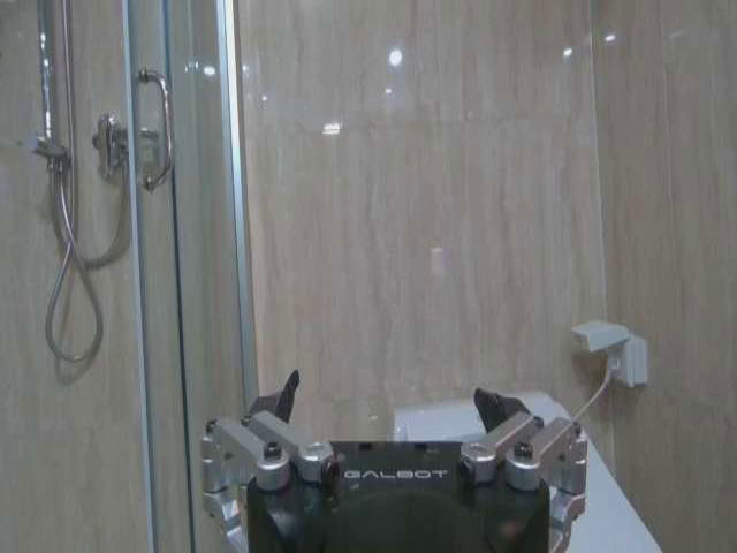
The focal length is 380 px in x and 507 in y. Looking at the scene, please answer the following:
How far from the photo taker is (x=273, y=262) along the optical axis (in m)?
1.097

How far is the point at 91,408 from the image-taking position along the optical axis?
1037 mm

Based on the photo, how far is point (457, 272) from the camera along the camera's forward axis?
1110 mm

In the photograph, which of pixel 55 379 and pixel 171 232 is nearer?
pixel 171 232

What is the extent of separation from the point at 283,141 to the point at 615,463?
47.61 inches

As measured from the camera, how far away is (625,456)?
107.0 cm

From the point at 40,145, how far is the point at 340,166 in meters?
0.768

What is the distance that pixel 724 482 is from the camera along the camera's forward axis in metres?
0.793

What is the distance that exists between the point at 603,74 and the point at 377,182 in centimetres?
72.7

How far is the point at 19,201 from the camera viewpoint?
1057 millimetres

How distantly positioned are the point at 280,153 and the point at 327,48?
0.908 feet

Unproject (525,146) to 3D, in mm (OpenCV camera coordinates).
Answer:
(474, -300, 1127)

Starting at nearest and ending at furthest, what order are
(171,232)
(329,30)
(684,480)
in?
(171,232) < (684,480) < (329,30)

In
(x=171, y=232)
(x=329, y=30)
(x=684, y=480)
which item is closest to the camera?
(x=171, y=232)

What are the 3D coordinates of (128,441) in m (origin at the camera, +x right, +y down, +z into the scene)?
(-0.670, 0.341, 1.035)

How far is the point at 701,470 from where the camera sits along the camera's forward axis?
84.5 centimetres

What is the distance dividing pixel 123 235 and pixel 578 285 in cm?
131.7

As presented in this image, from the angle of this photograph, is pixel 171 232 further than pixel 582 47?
No

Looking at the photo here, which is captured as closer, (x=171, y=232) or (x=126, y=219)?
(x=171, y=232)

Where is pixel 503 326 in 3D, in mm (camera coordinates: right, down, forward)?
(400, 106, 1107)

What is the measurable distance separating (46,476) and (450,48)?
146.3cm

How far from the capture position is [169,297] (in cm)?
65.9

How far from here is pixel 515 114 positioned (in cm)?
112.9
